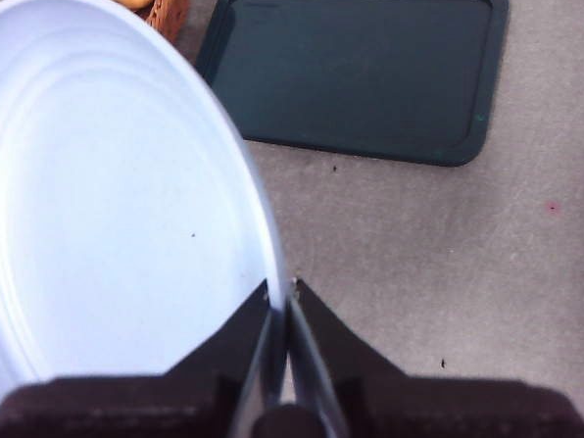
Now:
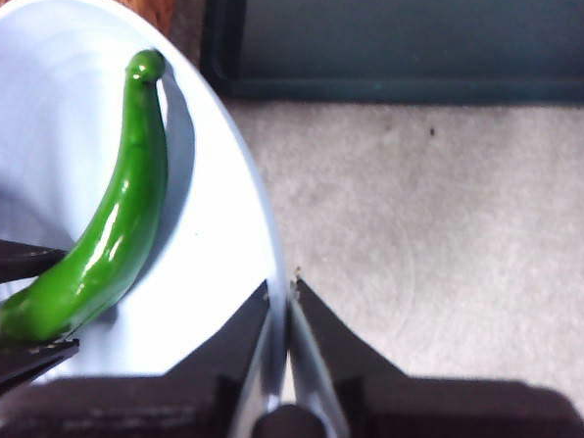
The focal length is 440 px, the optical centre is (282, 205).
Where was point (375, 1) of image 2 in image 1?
[308, 87]
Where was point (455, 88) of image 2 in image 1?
[350, 143]
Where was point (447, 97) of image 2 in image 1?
[345, 147]
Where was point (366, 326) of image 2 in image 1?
hidden
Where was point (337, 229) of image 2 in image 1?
hidden
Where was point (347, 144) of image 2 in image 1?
[279, 170]
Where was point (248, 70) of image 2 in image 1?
hidden
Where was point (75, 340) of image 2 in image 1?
hidden
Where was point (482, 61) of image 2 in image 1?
[367, 130]
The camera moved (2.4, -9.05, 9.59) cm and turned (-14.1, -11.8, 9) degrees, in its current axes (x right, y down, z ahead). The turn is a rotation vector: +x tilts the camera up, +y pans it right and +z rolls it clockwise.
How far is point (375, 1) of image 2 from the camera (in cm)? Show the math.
In image 1: (308, 87)
Lens distortion: small
Without the rotation = (308, 87) rotated by (14.1, 11.8, -9) degrees = (378, -57)
Shift in y = -57 - 1 = -58 px
Pixels from centre = -57 - 205 = -262 px
Depth = (focal length * move down - pixels from centre * move ahead) / shift = (440 * (-9.05) - (-262) * 9.59) / (-58) = (-3982 - (-2512.58)) / (-58) = -1469.42 / (-58) = 25.3 cm
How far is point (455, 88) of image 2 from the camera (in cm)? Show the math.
In image 1: (350, 143)
Lens distortion: small
Without the rotation = (350, 143) rotated by (14.1, 11.8, -9) degrees = (435, 0)
Shift in y = 0 - 88 = -88 px
Pixels from centre = 0 - 205 = -205 px
Depth = (focal length * move down - pixels from centre * move ahead) / shift = (440 * (-9.05) - (-205) * 9.59) / (-88) = (-3982 - (-1965.95)) / (-88) = -2016.05 / (-88) = 22.9 cm
